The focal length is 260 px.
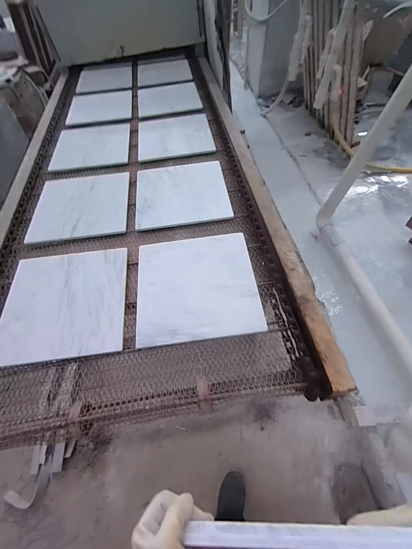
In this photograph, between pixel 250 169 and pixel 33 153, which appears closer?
pixel 250 169

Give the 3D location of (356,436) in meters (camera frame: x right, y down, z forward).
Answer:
(0.589, 0.636, 1.031)

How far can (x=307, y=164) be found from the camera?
215.7 centimetres

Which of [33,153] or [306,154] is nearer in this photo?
[33,153]

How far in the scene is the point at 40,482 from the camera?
1.033 m

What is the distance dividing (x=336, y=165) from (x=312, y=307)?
2.007 meters

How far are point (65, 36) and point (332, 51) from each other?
1.513 metres

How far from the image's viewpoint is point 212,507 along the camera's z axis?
96.9 cm

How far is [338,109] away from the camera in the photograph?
1.935m

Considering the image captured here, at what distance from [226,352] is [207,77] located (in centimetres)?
148.3

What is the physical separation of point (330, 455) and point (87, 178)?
140.1 centimetres

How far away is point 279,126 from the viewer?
241.7cm

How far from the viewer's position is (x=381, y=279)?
1445 mm

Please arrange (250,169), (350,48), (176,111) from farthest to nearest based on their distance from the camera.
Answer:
(350,48)
(176,111)
(250,169)

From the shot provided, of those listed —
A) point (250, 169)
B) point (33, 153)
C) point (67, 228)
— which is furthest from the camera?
point (33, 153)

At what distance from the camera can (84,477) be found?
3.398ft

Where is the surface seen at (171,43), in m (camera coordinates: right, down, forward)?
(-0.201, -1.342, 1.532)

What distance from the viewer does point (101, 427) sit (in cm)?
113.9

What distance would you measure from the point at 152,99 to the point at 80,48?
62.0cm

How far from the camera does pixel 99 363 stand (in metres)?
0.588

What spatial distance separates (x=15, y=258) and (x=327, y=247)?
1510 millimetres

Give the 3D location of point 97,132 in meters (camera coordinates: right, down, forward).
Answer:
(-0.467, -0.611, 1.130)

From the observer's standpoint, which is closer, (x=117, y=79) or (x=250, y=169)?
(x=250, y=169)
